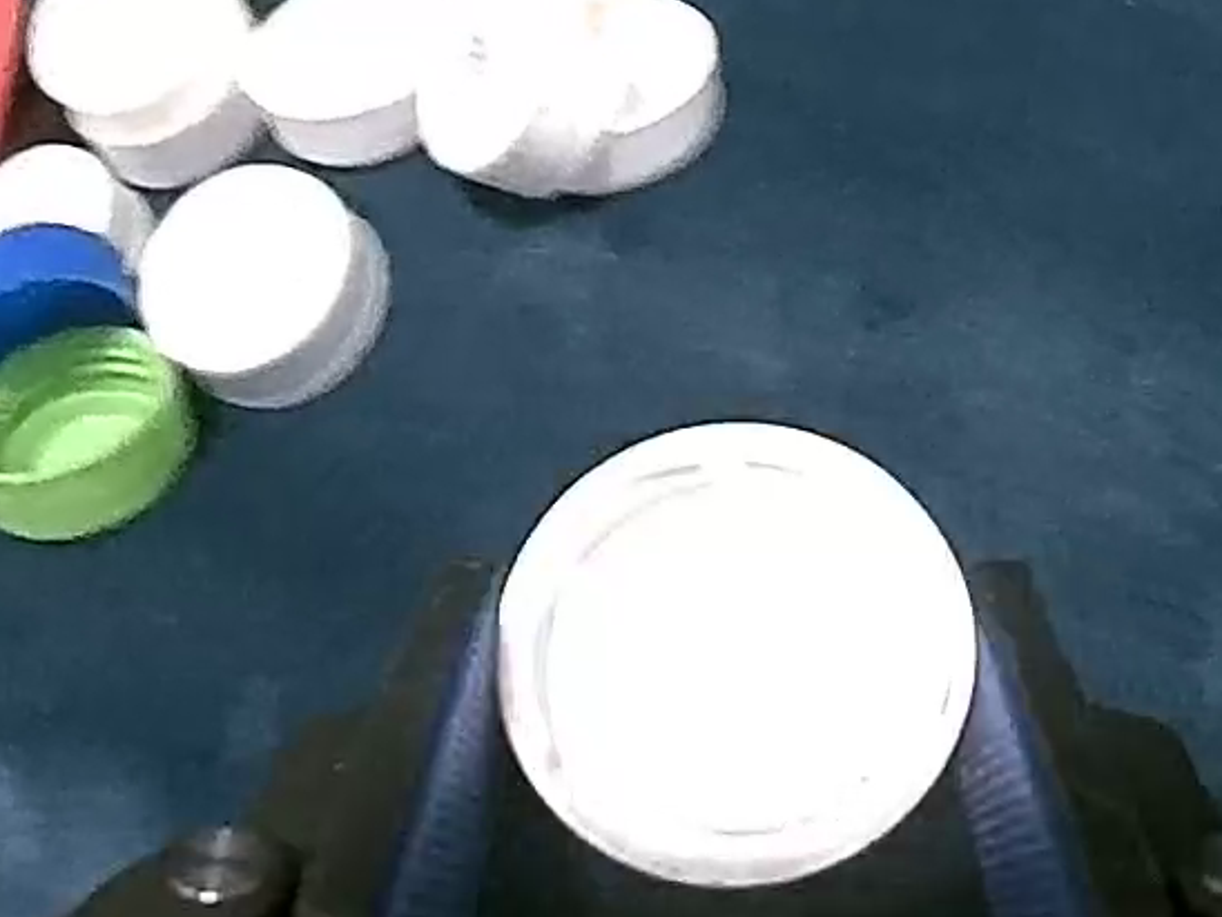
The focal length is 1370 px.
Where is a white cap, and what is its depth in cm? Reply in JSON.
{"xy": [739, 657], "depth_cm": 11.3}
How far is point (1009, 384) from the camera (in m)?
0.15
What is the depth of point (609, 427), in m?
0.16
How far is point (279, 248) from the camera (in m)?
0.17
